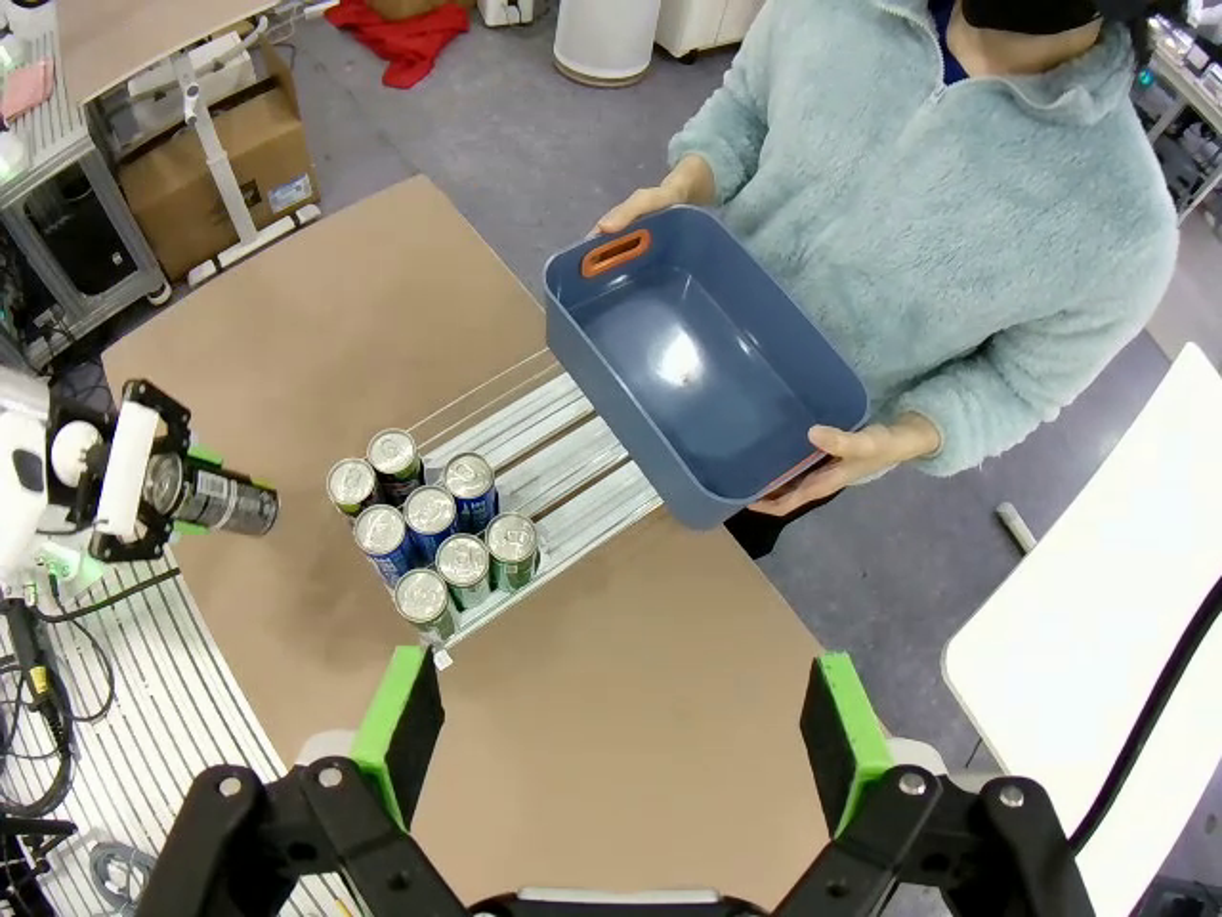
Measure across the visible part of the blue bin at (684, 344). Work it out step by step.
Real size ≈ 29.2 cm
Edges: (610, 237), (788, 476)
Size in the image = √((788 − 610)² + (476 − 237)²) = 298 px
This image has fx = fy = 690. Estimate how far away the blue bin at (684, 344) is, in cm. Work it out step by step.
Distance = focal length × real size ÷ size in the image = 690 × 29.2 ÷ 298 = 67.6 cm
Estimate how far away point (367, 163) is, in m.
2.149
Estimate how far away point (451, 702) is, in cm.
72.3
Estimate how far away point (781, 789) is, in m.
0.722
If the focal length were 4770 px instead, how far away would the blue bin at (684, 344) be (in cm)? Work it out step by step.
Distance = focal length × real size ÷ size in the image = 4770 × 29.2 ÷ 298 = 467.4 cm
